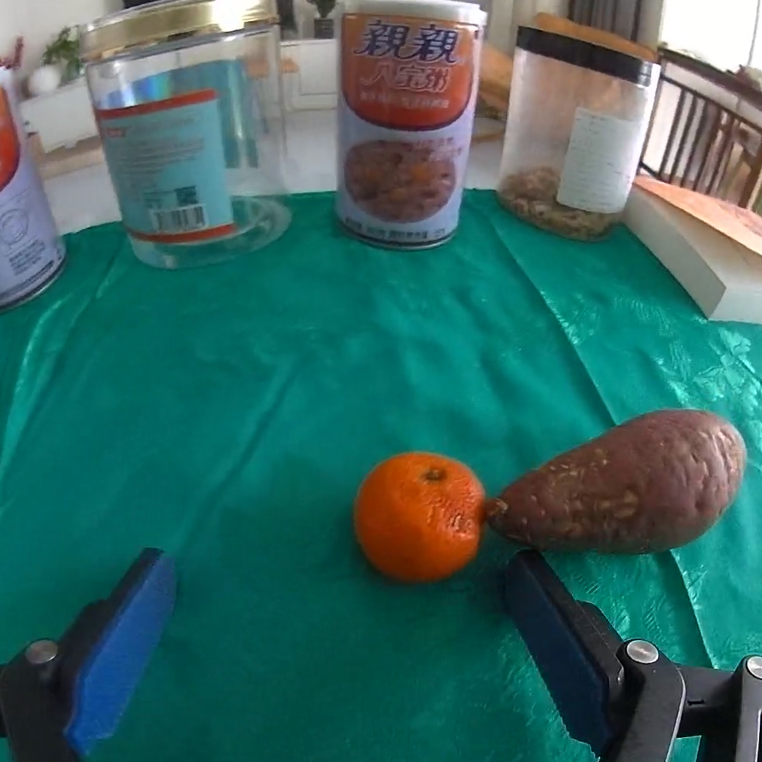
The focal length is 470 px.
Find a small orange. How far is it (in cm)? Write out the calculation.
Pixel: (417, 510)
Endpoints: (413, 582), (422, 452)
Apparent size = sqrt((422 - 413)^2 + (582 - 452)^2) = 130 px
Actual size: about 3.2 cm
Depth = focal length * actual size / apparent size = 470 * 3.2 / 130 = 11.6 cm
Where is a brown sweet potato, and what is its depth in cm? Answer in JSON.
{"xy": [647, 486], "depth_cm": 9.5}
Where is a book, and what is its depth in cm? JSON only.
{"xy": [718, 255], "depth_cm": 19.0}
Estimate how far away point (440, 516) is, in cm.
10.5
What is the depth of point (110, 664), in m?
0.07
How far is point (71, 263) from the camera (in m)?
0.22
